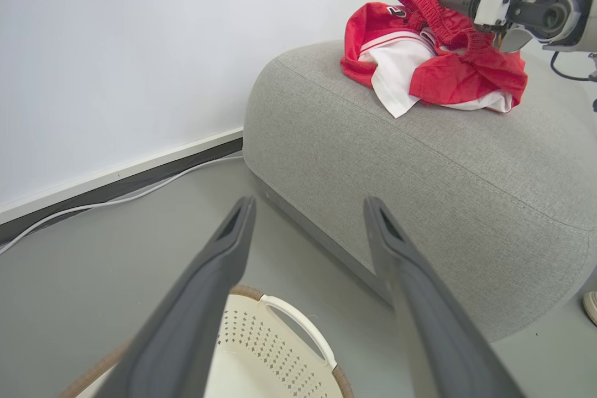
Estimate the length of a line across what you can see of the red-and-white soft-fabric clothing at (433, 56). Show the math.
Real size ≈ 19.2 cm
Edge pixels: (341, 61), (509, 53)
Size in pixels = √((509 - 341)² + (61 - 53)²) = 168 px
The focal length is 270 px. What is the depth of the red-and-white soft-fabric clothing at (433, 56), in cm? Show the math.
Distance = focal length · real size / size in pixels = 270 · 19.2 / 168 = 30.9 cm
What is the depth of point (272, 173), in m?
0.473
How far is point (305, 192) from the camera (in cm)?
43.3
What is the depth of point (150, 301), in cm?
39.8
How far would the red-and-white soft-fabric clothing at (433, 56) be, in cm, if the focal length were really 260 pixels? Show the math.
Distance = focal length · real size / size in pixels = 260 · 19.2 / 168 = 29.7 cm
